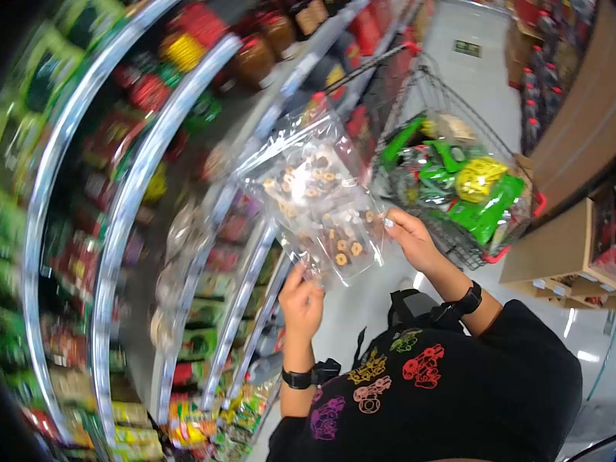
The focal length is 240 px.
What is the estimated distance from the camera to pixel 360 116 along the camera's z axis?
3.524 feet

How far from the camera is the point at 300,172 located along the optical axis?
30.0cm

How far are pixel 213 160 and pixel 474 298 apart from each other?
613mm

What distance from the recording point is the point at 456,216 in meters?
0.58

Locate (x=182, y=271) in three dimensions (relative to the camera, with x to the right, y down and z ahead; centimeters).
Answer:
(-32.3, 10.1, 54.3)

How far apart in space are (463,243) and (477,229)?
181 mm

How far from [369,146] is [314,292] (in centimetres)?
111.4

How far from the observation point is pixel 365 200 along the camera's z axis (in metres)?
0.31

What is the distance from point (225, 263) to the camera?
0.72 m

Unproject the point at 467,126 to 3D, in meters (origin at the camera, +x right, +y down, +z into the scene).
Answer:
(0.576, -0.390, 0.667)

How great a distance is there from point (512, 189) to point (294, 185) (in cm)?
65.3

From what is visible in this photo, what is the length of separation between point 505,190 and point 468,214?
147 millimetres

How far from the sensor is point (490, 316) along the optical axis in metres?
0.29

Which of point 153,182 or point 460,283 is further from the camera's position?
point 153,182

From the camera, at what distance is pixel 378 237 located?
0.31 m

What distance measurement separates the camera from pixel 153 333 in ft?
1.66

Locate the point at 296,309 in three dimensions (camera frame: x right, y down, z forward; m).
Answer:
(-0.018, 0.111, 0.326)

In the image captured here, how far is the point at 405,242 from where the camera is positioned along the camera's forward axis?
303 mm

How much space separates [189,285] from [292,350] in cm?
38.1
